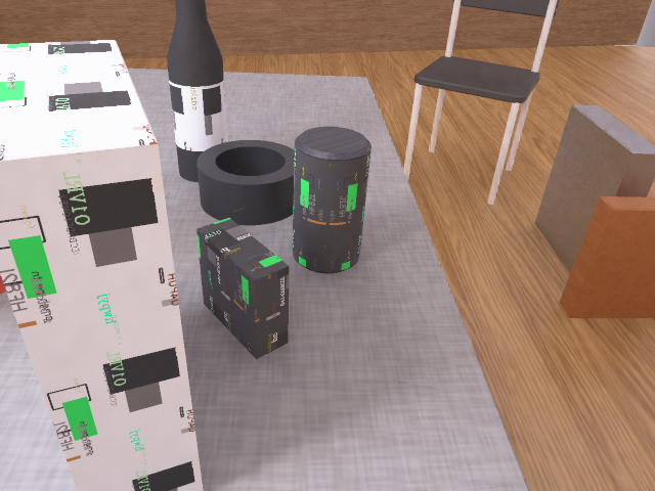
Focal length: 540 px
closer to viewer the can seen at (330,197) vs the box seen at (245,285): The box.
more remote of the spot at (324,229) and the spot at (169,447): The spot at (324,229).
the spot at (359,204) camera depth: 0.470 metres.
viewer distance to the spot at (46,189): 0.185 metres.
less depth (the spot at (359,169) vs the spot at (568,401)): The spot at (359,169).
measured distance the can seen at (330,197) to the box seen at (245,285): 0.118 metres.
